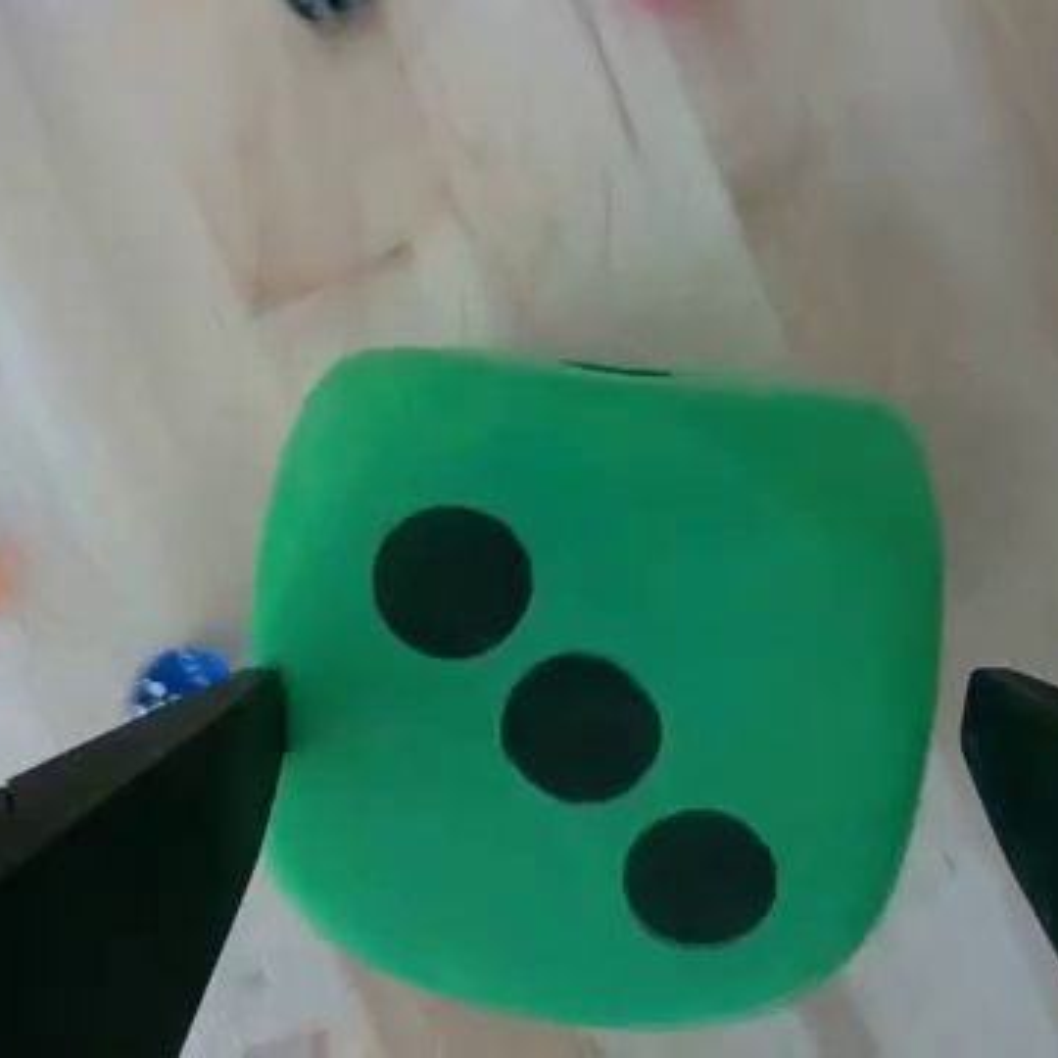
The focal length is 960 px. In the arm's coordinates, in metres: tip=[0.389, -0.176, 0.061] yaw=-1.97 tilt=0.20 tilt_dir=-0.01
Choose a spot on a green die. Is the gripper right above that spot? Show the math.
Green die: at (595, 692)
Spot straight below the gripper: (631, 704)
Error right in the image ≈ -0.003 m
Error up in the image ≈ 0.003 m
Image right, in the arm's axes = (cos(yaw), sin(yaw)) = (cos(-1.97), sin(-1.97)) = (-0.389, -0.921)
Image up, in the arm's axes = (-sin(yaw), cos(yaw)) = (0.921, -0.389)
Move = error right * image right + error up * image up = -0.003 * (-0.389, -0.921) + 0.003 * (0.921, -0.389) = (0.004, 0.002) m
Goal = tip + move = (0.389, -0.176) + (0.004, 0.002) = (0.393, -0.174) m
Distance to move = sqrt(0.004^2 + 0.002^2) = 0.004 m
Lined up (within 0.02 m)? 0.004 < 0.02, so yes
